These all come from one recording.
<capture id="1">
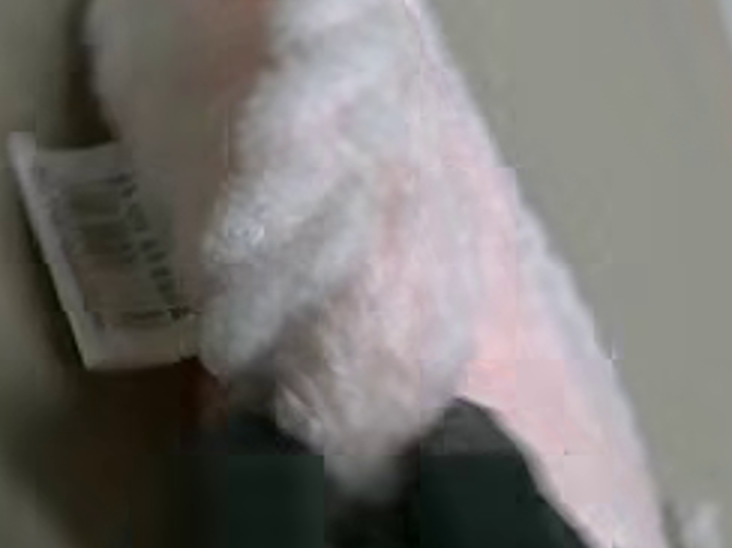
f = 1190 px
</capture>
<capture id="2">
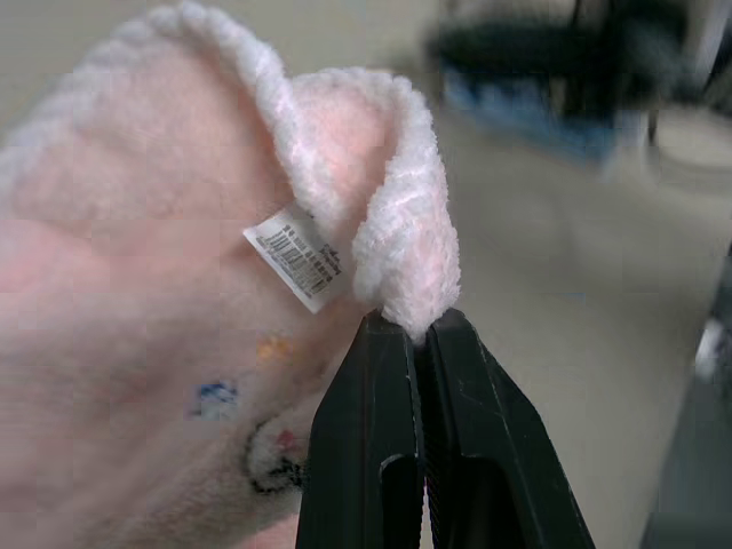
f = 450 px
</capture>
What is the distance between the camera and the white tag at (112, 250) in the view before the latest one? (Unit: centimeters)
approximately 11.8 centimetres

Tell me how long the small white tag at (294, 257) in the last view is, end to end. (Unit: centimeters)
approximately 2.6 centimetres

